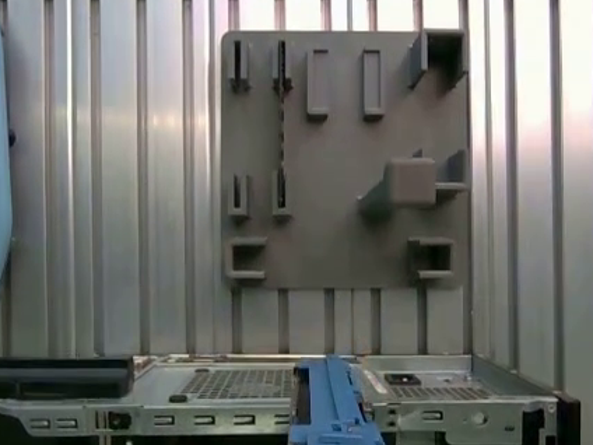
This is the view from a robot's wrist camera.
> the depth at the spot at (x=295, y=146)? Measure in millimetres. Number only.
471
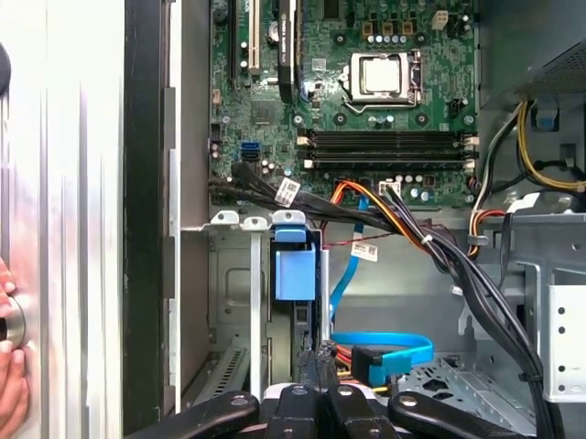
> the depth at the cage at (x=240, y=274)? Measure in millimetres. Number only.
348
